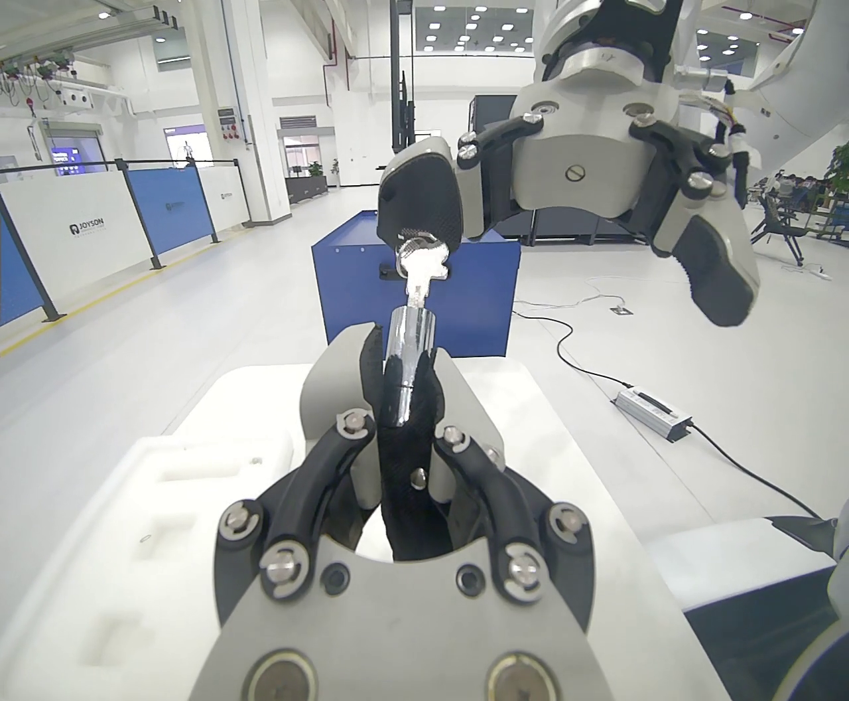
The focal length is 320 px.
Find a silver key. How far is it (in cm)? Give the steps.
Pixel: (422, 256)
Edge pixels: (398, 270), (446, 270)
Apparent size = 446 − 398 = 48 px
Real size ≈ 2.2 cm
Depth = focal length × real size ÷ apparent size = 320 × 2.2 ÷ 48 = 14.7 cm
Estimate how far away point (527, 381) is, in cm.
57.3
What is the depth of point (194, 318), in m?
2.38
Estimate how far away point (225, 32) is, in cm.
402.4
